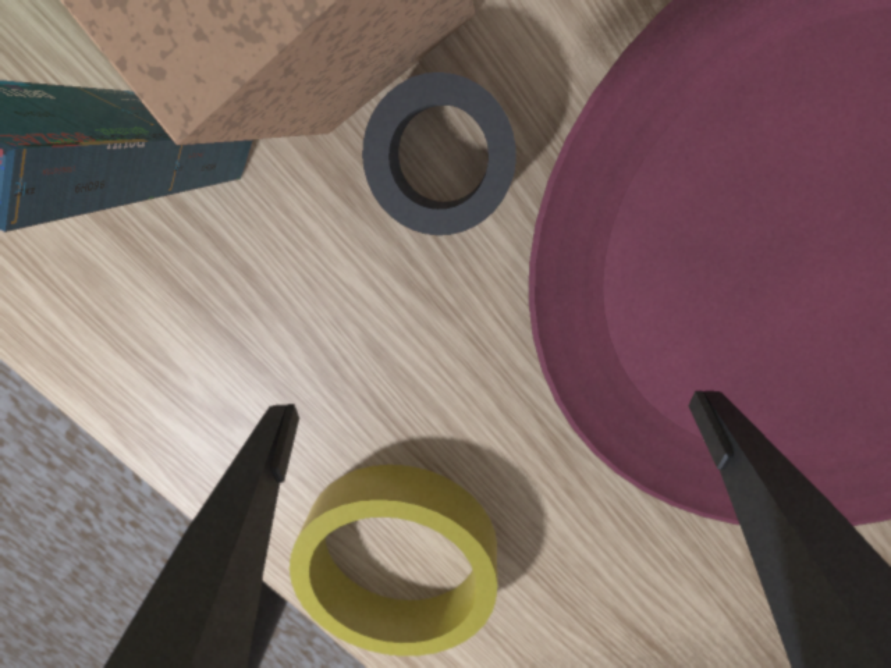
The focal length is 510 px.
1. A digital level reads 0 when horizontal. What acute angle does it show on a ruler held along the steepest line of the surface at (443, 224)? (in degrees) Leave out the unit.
0
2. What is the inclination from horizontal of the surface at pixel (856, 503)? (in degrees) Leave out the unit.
26
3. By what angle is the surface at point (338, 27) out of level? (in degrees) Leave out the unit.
90
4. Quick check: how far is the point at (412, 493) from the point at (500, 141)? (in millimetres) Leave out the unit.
143
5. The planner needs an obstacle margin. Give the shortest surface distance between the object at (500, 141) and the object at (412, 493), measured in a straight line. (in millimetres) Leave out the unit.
110
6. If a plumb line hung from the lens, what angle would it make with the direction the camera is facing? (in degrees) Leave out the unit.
23
